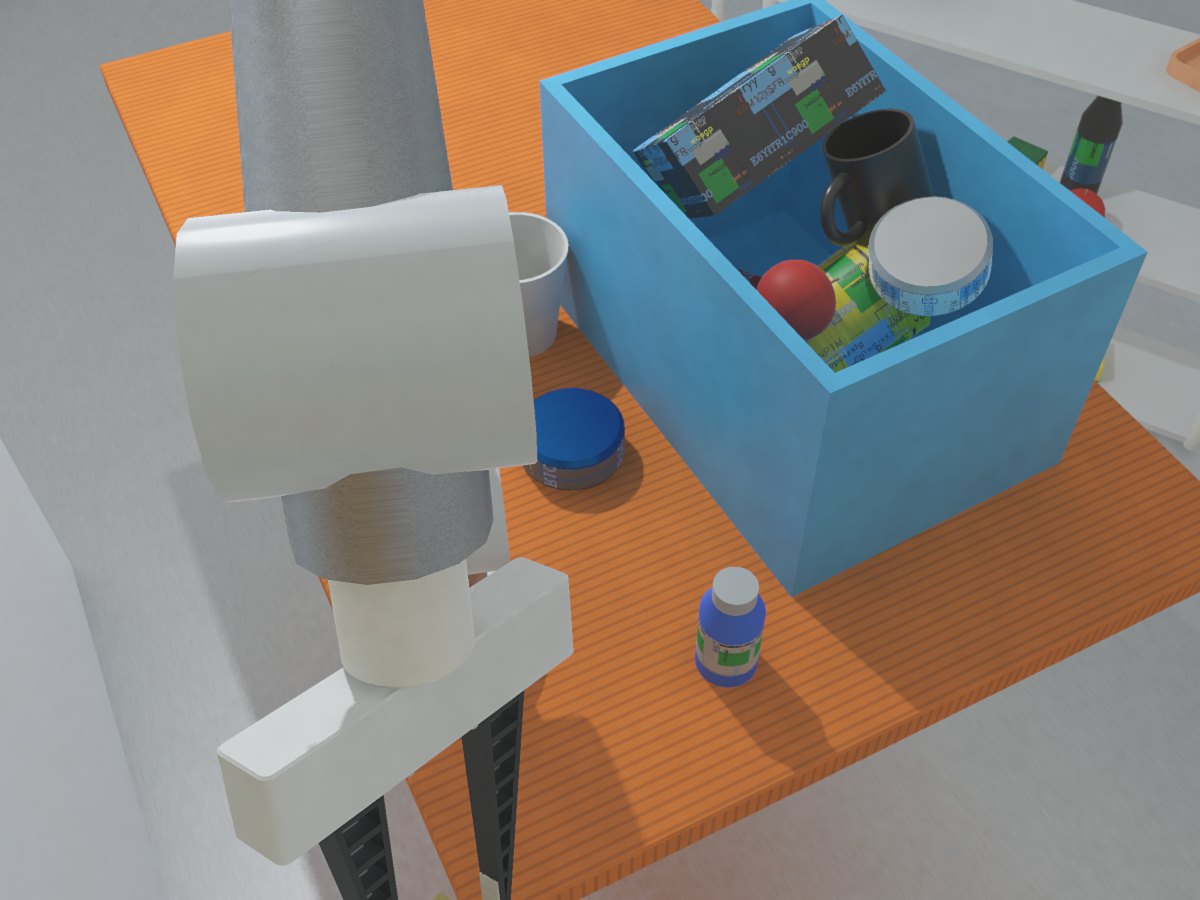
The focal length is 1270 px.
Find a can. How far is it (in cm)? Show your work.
Location: (930, 256)
Opposite edges: (869, 256), (991, 256)
Span in the image = 991 − 869 = 122 px
Physical span ≈ 8.3 cm
Depth = focal length × physical span ÷ span in the image = 1270 × 8.3 ÷ 122 = 86.4 cm
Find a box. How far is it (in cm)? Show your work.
Location: (761, 119)
Opposite edges: (734, 79), (791, 159)
Span in the image = √((791 − 734)² + (159 − 79)²) = 98 px
Physical span ≈ 7.4 cm
Depth = focal length × physical span ÷ span in the image = 1270 × 7.4 ÷ 98 = 95.9 cm
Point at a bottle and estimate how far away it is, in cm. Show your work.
Location: (730, 628)
Opposite edges: (698, 623), (762, 630)
Span in the image = √((762 − 698)² + (630 − 623)²) = 64 px
Physical span ≈ 4.2 cm
Depth = focal length × physical span ÷ span in the image = 1270 × 4.2 ÷ 64 = 83.3 cm
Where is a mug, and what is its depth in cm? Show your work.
Location: (873, 174)
Opposite edges: (825, 190), (925, 164)
Span in the image = √((925 − 825)² + (190 − 164)²) = 103 px
Physical span ≈ 7.8 cm
Depth = focal length × physical span ÷ span in the image = 1270 × 7.8 ÷ 103 = 96.2 cm
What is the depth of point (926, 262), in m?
0.885
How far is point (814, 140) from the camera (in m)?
0.952
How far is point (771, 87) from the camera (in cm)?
93.8
